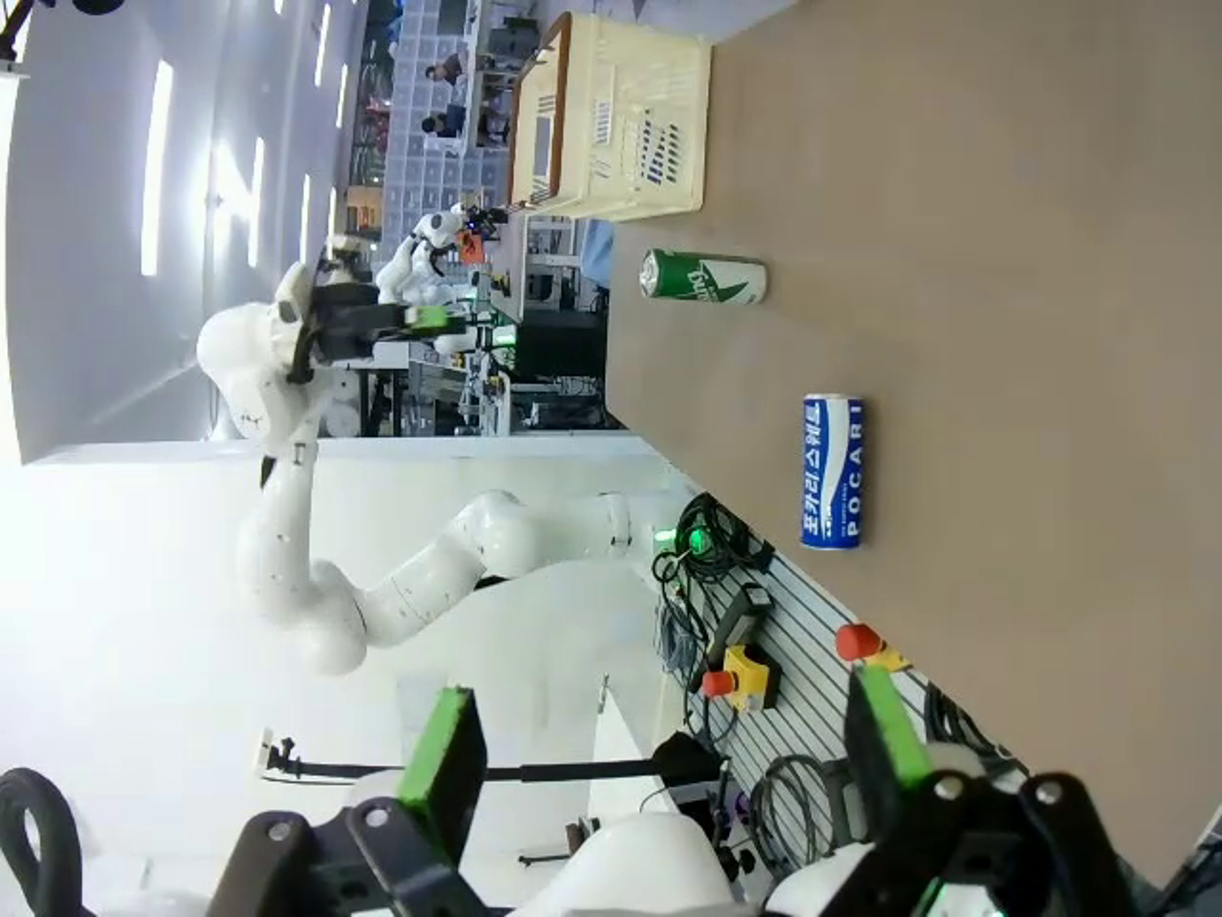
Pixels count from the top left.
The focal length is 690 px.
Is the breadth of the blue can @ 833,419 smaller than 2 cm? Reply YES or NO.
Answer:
NO
